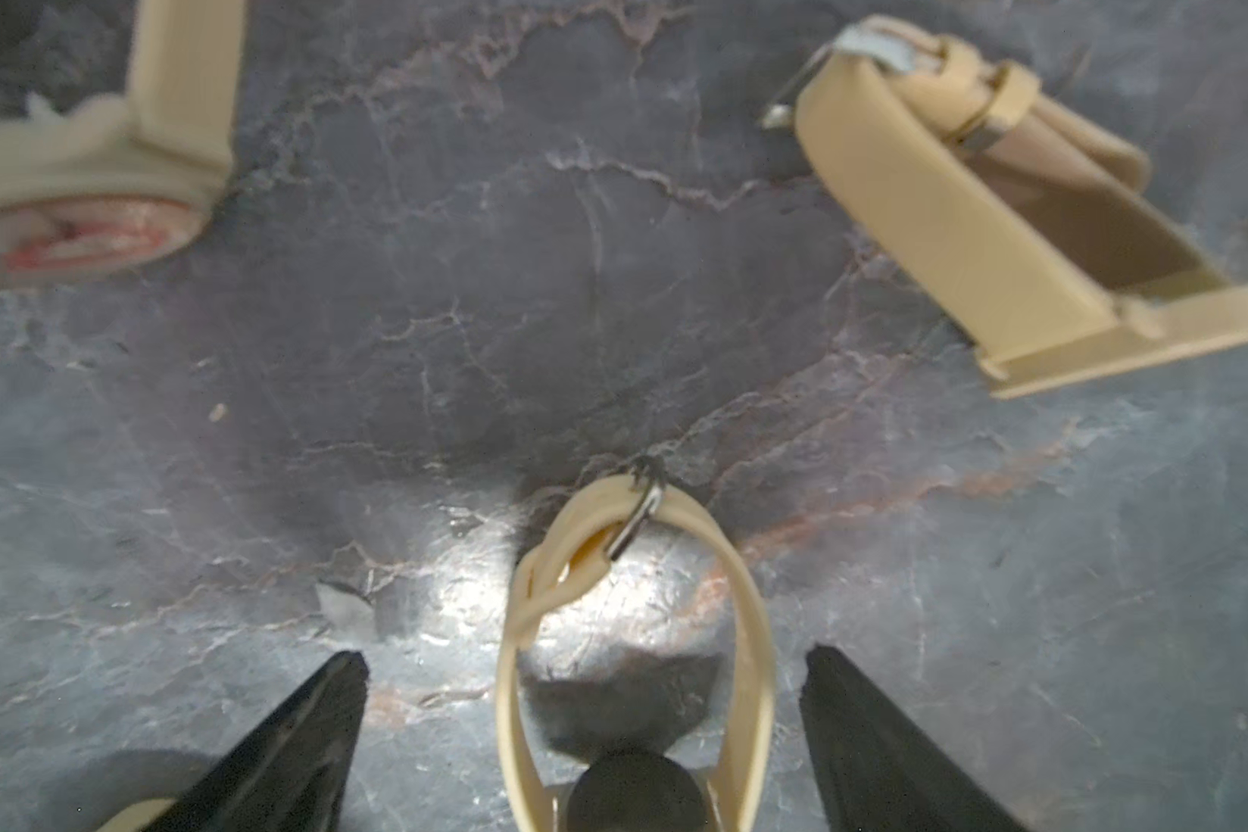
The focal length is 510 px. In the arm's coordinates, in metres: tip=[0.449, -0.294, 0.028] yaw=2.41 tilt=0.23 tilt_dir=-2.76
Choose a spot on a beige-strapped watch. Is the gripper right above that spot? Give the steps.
Beige-strapped watch: pixel (599, 521)
Spot straight below the gripper: (577, 634)
Error right in the image ≈ 0.003 m
Error up in the image ≈ 0.032 m
Image right, in the arm's axes = (cos(yaw), sin(yaw)) = (cos(2.41), sin(2.41)) = (-0.744, 0.668)
Image up, in the arm's axes = (-sin(yaw), cos(yaw)) = (-0.668, -0.744)
Move = error right · image right + error up · image up = 0.003 · (-0.744, 0.668) + 0.032 · (-0.668, -0.744) = (-0.024, -0.022) m
Goal = tip + move = (0.449, -0.294) + (-0.024, -0.022) = (0.425, -0.316) m
Distance to move = √((-0.024)² + (-0.022)²) = 0.033 m
Lined up (within 0.02 m)? 0.033 ≥ 0.02, so no
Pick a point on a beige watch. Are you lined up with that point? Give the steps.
Beige watch: pixel (43, 199)
Spot straight below the gripper: (577, 634)
Error right in the image ≈ -0.059 m
Error up in the image ≈ 0.079 m
Image right, in the arm's axes = (cos(yaw), sin(yaw)) = (cos(2.41), sin(2.41)) = (-0.744, 0.668)
Image up, in the arm's axes = (-sin(yaw), cos(yaw)) = (-0.668, -0.744)
Move = error right · image right + error up · image up = -0.059 · (-0.744, 0.668) + 0.079 · (-0.668, -0.744) = (-0.009, -0.098) m
Goal = tip + move = (0.449, -0.294) + (-0.009, -0.098) = (0.440, -0.392) m
Distance to move = √((-0.009)² + (-0.098)²) = 0.098 m
Lined up (within 0.02 m)? 0.098 ≥ 0.02, so no
